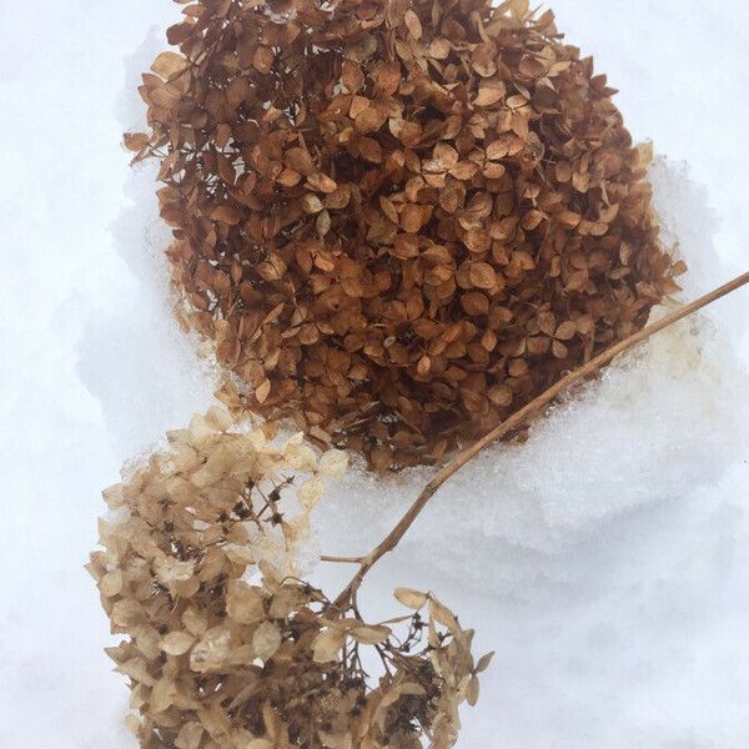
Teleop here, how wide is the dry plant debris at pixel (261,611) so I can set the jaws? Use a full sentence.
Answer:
The width of the dry plant debris at pixel (261,611) is 14.0cm.
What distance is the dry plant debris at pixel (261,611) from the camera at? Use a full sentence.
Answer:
Relative to the camera, the dry plant debris at pixel (261,611) sits at a depth of 53.5cm.
